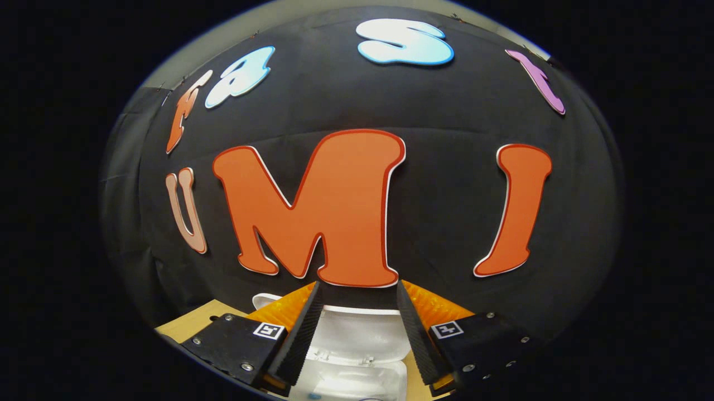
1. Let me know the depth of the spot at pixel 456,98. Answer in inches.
7.7 in.
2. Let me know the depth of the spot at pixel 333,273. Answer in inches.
11.3 in.
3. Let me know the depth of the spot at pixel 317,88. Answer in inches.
8.8 in.
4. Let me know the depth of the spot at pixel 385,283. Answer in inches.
10.9 in.
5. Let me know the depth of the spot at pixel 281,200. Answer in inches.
10.3 in.
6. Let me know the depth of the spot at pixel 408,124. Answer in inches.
8.7 in.
